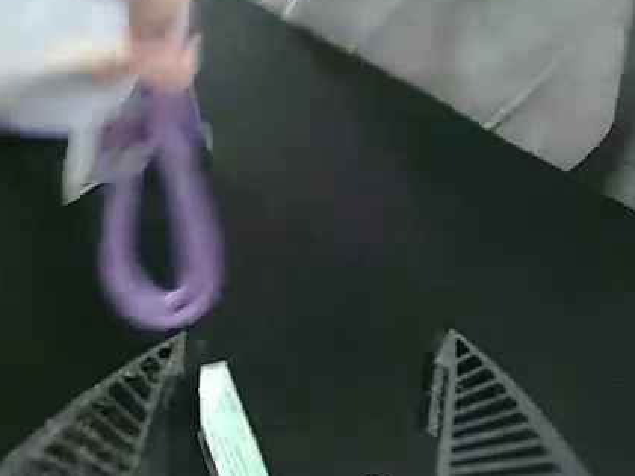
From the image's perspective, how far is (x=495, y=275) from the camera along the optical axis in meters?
0.33

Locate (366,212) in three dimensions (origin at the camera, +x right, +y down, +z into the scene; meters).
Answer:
(0.024, -0.013, 0.341)

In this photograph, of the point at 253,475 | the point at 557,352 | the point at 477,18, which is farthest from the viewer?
the point at 477,18

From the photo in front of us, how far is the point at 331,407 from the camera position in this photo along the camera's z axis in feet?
0.89

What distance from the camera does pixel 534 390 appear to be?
297 mm

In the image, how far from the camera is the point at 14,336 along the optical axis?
263 mm

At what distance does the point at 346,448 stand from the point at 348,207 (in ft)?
0.41

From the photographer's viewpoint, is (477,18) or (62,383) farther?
(477,18)

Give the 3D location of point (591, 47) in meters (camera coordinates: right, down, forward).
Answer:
(0.168, -0.118, 0.443)

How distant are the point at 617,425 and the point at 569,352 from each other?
35mm

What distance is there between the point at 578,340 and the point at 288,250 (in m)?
0.13

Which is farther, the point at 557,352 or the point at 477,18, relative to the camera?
the point at 477,18

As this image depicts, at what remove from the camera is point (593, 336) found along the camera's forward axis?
32.0 centimetres

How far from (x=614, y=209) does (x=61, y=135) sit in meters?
0.29

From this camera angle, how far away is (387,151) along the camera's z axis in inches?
14.67

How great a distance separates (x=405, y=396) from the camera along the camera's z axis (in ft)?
0.92

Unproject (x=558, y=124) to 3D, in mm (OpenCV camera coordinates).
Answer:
(163, -77, 487)

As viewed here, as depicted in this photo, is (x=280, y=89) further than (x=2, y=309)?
Yes

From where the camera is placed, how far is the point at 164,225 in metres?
0.31

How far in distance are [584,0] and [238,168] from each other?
0.23 m

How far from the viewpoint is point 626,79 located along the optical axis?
1.698 feet

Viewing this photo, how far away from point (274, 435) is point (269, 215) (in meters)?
0.11

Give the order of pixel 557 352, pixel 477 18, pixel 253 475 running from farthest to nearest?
1. pixel 477 18
2. pixel 557 352
3. pixel 253 475
